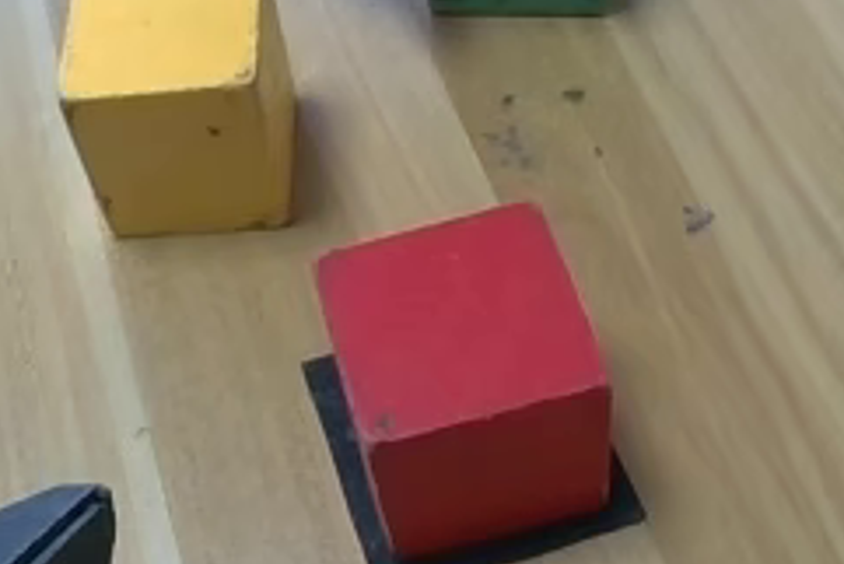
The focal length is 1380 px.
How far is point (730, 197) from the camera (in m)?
0.283
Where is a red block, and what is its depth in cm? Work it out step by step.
Location: (467, 376)
Opposite edges: (433, 226), (516, 534)
Span in pixels = sqrt((516 - 433)**2 + (534 - 226)**2) = 319 px
Real span ~ 5.6 cm
Distance from the camera = focal length * real span / span in pixels = 1380 * 5.6 / 319 = 24.2 cm
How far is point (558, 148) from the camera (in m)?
0.296
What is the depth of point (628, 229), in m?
0.282
